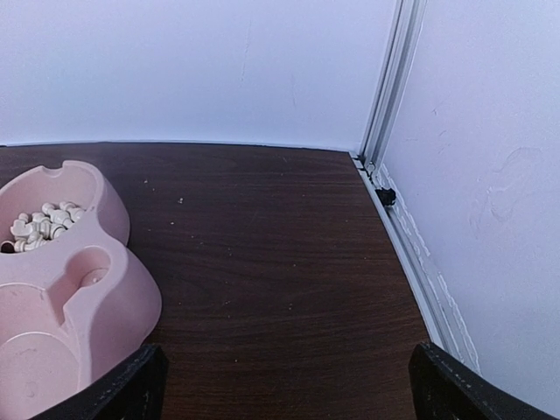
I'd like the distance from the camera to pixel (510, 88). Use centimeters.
roughly 19.6cm
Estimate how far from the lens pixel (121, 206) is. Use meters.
roughly 0.252m
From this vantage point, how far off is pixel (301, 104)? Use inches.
roughly 16.4in
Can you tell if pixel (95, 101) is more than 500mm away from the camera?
no
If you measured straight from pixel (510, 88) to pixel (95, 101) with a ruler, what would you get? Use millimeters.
roughly 524mm
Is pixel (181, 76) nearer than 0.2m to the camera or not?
no
